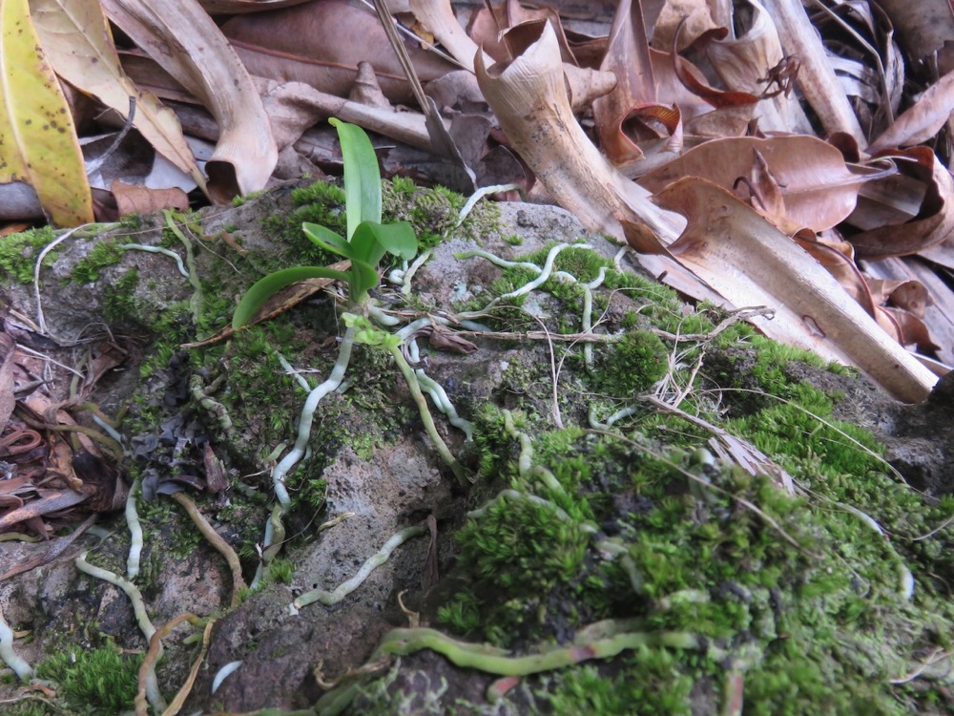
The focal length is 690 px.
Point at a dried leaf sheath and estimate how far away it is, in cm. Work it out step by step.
Location: (565, 143)
Edge pixels: (481, 53), (654, 252)
Apparent span = √((654 − 481)² + (252 − 53)²) = 264 px
Physical span ≈ 8.5 cm
Depth = focal length × physical span ÷ apparent span = 690 × 8.5 ÷ 264 = 22.2 cm
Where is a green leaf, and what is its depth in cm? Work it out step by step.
Location: (278, 285)
Edge pixels: (232, 316), (375, 274)
Apparent span = √((375 − 232)² + (316 − 274)²) = 149 px
Physical span ≈ 3.5 cm
Depth = focal length × physical span ÷ apparent span = 690 × 3.5 ÷ 149 = 16.2 cm
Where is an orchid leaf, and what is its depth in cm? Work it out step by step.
Location: (359, 176)
Edge pixels: (350, 240), (352, 124)
Apparent span = √((352 − 350)² + (240 − 124)²) = 116 px
Physical span ≈ 2.9 cm
Depth = focal length × physical span ÷ apparent span = 690 × 2.9 ÷ 116 = 17.2 cm
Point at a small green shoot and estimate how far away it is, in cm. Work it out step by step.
Location: (358, 234)
Edge pixels: (238, 327), (377, 157)
Apparent span = √((377 − 238)² + (327 − 157)²) = 220 px
Physical span ≈ 5.2 cm
Depth = focal length × physical span ÷ apparent span = 690 × 5.2 ÷ 220 = 16.3 cm
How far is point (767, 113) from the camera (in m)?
0.28
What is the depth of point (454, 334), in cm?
17.9
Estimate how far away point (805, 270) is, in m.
0.21
